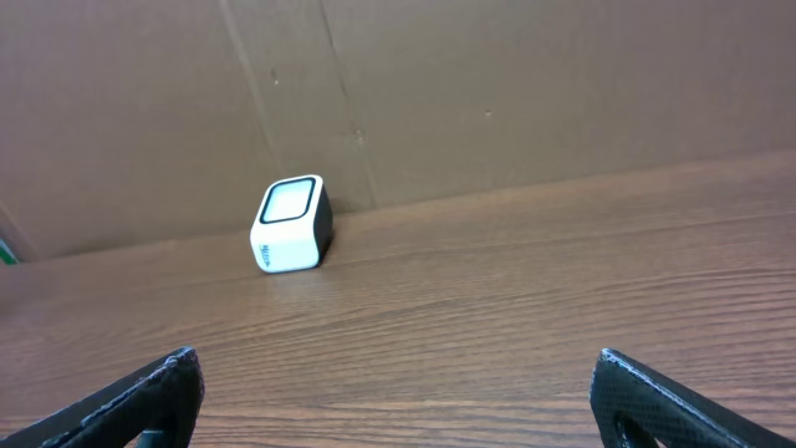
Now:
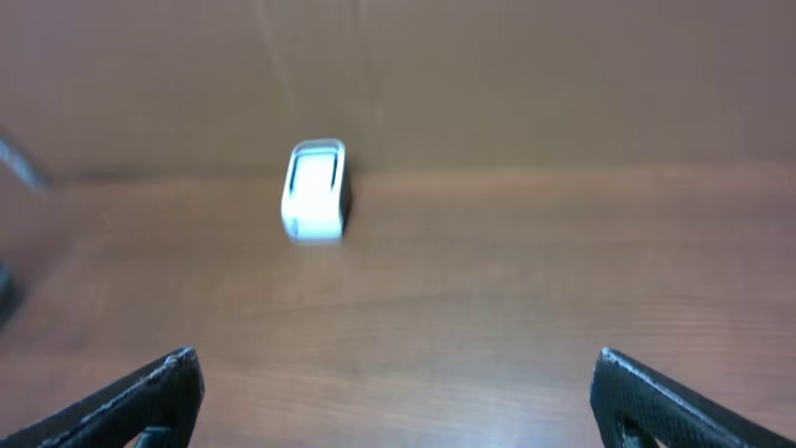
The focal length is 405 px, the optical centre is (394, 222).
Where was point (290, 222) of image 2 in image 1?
[259, 252]
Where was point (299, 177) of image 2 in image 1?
[271, 207]
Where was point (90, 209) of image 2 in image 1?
[58, 277]
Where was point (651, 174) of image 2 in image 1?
[661, 175]
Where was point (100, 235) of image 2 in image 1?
[58, 298]
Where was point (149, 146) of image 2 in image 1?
[131, 210]
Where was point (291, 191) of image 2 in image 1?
[262, 220]
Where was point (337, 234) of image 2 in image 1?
[314, 263]
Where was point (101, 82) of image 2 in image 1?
[89, 144]
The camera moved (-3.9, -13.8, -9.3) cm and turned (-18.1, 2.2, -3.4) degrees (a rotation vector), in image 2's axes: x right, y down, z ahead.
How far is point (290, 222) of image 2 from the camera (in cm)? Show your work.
Match in image 1: (259, 252)
Lens distortion: small
Without the rotation = (259, 252) rotated by (18.1, -2.2, 3.4) degrees = (239, 113)
Disparity in y = 113 - 222 = -109 px
Pixels from centre = 113 - 222 = -109 px
Depth = (focal length * move down - pixels from centre * move ahead) / disparity = (405 * (-13.8) - (-109) * (-9.3)) / (-109) = (-5589 - 1013.7) / (-109) = -6602.7 / (-109) = 60.6 cm
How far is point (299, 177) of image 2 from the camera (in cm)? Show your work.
Match in image 1: (271, 207)
Lens distortion: small
Without the rotation = (271, 207) rotated by (18.1, -2.2, 3.4) degrees = (250, 63)
Disparity in y = 63 - 177 = -114 px
Pixels from centre = 63 - 222 = -159 px
Depth = (focal length * move down - pixels from centre * move ahead) / disparity = (405 * (-13.8) - (-159) * (-9.3)) / (-114) = (-5589 - 1478.7) / (-114) = -7067.7 / (-114) = 62.0 cm
